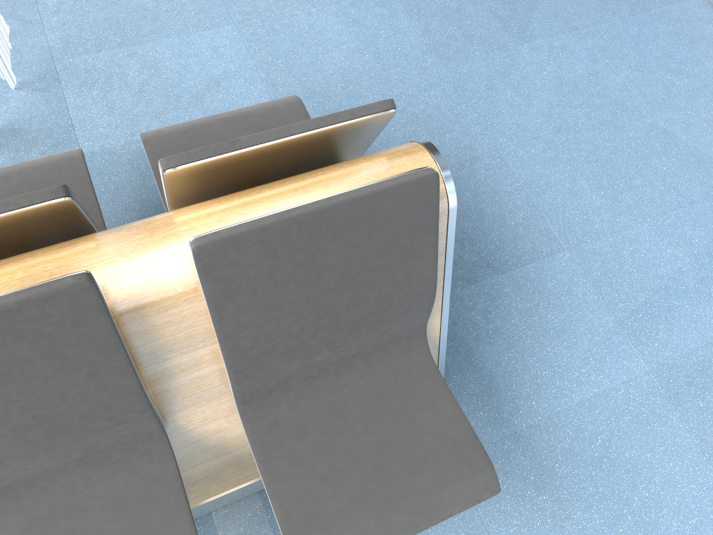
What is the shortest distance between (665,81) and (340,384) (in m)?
2.17

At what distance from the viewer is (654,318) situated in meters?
2.12

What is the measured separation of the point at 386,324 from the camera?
141 centimetres

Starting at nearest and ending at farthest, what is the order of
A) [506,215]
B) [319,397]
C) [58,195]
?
1. [58,195]
2. [319,397]
3. [506,215]

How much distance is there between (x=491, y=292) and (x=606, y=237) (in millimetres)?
525

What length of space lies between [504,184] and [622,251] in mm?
490

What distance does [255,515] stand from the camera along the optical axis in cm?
169

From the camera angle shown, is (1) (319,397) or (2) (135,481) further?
(1) (319,397)

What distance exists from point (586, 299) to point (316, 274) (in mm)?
1272

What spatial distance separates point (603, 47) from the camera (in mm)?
2790

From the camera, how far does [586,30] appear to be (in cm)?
284

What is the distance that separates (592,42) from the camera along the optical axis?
9.19 feet

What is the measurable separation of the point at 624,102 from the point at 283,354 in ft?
6.73

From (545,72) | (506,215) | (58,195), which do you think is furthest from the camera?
(545,72)

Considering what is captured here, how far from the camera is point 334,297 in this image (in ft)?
4.16

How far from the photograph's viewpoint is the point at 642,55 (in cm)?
279

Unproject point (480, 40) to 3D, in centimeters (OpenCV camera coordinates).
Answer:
(55, -100, 273)

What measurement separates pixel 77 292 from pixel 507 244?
1.56 metres

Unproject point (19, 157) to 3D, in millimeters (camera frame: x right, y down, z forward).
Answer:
(-1192, -388, 2186)

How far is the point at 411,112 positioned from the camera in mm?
2480

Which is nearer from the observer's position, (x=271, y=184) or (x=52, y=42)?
(x=271, y=184)

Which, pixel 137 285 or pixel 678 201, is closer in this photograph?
pixel 137 285

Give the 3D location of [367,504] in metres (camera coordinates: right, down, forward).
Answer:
(0.02, 0.51, 1.34)
